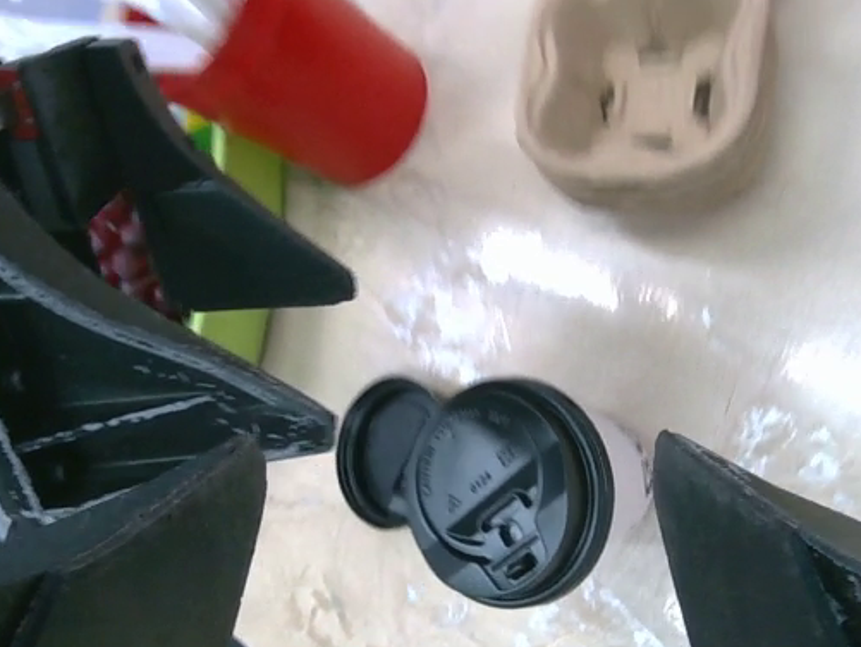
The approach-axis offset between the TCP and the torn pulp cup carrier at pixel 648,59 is 23.7 centimeters.
